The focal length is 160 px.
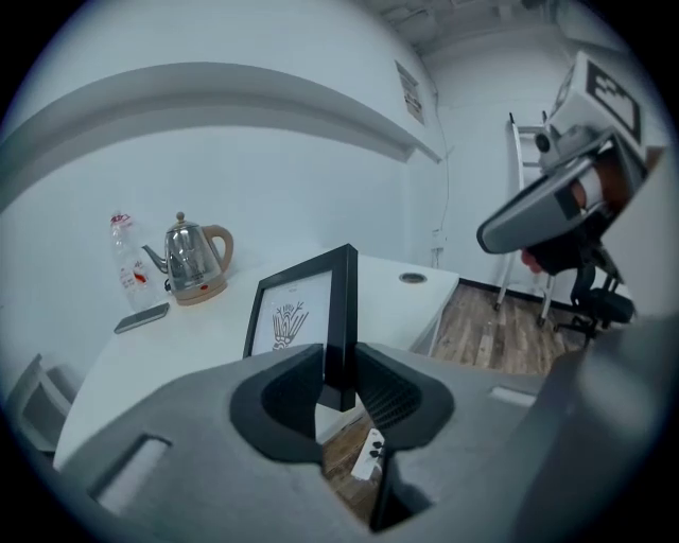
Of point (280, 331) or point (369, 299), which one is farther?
point (369, 299)

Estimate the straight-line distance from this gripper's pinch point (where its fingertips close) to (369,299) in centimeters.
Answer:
19.3

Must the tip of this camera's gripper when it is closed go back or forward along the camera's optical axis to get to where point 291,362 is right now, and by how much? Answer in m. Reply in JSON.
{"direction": "back", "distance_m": 0.030}

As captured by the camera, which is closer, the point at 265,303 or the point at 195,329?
the point at 265,303

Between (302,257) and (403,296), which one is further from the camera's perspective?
(302,257)

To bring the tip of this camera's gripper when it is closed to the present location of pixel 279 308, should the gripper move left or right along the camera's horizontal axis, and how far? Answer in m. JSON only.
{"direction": "left", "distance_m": 0.067}

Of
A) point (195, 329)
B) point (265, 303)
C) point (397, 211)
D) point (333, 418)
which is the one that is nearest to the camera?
point (333, 418)

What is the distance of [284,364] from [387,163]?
1.25m

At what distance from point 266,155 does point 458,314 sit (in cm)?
183.4

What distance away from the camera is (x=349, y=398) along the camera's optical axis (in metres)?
0.10

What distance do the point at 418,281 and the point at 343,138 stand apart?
0.81m

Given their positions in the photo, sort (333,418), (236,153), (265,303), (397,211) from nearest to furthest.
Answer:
(333,418)
(265,303)
(236,153)
(397,211)

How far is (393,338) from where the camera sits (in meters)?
0.20

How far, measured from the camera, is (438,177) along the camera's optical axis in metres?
1.49

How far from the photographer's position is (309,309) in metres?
0.13

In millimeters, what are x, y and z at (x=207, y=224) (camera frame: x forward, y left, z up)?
(414, 422, 148)

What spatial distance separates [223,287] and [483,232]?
19.79 inches

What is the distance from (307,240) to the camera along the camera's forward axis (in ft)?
2.23

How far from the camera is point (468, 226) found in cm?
150.7

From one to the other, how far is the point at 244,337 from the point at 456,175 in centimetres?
221.1

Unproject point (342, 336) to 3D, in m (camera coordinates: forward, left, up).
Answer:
(0.109, -0.002, -0.047)

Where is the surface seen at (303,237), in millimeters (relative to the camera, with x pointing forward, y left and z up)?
(665, 153, 143)

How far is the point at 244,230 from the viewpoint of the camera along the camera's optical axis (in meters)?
0.50

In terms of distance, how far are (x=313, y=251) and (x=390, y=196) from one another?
0.77 metres

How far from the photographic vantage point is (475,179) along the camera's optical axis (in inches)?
50.72

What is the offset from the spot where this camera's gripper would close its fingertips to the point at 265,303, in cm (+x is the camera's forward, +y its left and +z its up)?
(5.8, 9.1, 1.6)

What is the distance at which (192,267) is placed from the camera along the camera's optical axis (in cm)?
29.4
